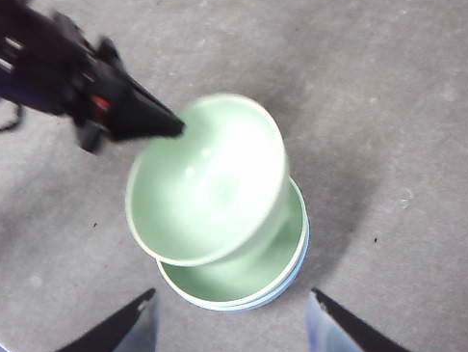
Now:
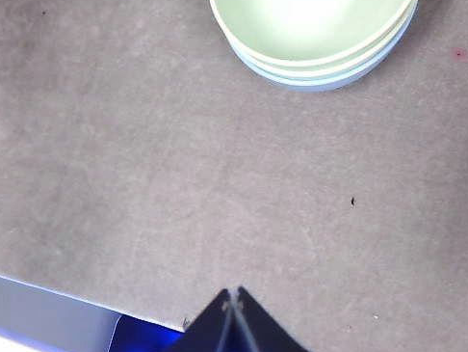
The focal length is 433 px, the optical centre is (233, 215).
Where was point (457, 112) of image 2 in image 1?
out of view
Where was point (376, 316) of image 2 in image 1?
out of view
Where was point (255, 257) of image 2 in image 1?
out of view
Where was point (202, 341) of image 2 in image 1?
on the gripper
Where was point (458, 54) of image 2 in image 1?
out of view
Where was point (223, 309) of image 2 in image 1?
on the gripper
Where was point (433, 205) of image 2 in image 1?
out of view
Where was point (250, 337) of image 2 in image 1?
on the gripper
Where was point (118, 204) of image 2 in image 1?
out of view
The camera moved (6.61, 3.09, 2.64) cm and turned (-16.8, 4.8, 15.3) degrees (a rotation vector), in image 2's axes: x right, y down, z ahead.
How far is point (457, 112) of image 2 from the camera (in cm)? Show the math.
In image 1: out of view, so can't triangulate
Depth by eye ~ 32.3 cm
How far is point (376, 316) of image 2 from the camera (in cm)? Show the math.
In image 1: out of view, so can't triangulate
Depth by eye ~ 31.9 cm
